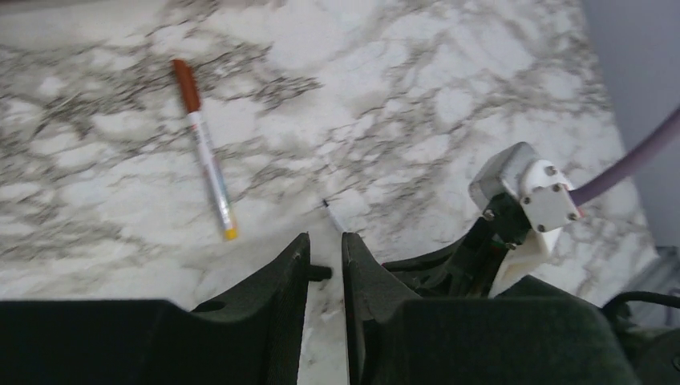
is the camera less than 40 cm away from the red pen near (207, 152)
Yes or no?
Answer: yes
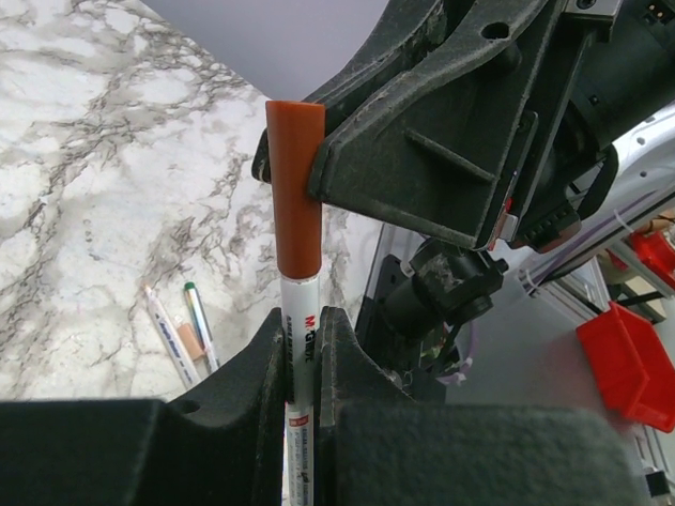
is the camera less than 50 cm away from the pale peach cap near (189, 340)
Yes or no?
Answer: yes
